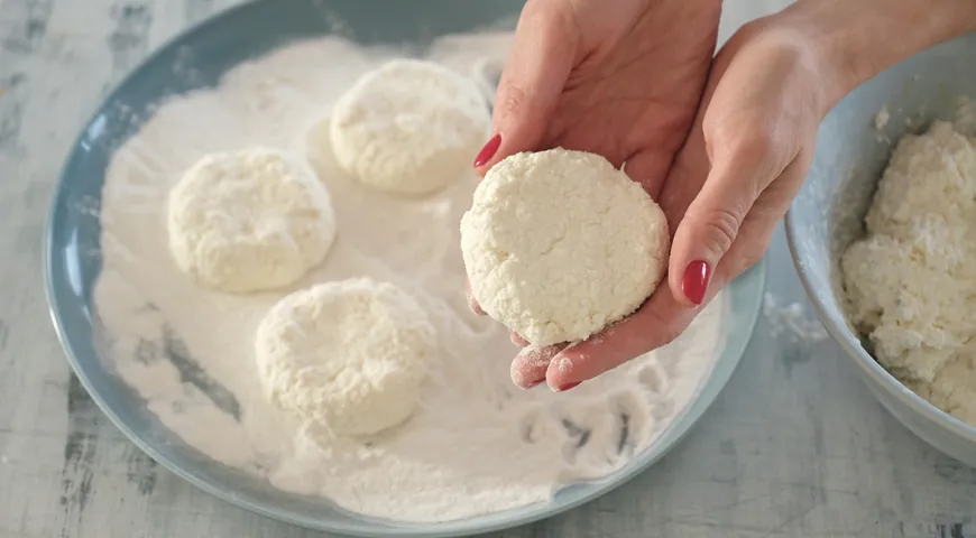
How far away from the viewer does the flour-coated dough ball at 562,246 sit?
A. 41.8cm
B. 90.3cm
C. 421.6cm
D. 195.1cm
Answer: A
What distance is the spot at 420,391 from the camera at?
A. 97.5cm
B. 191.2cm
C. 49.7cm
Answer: C
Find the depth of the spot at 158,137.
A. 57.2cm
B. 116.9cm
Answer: A
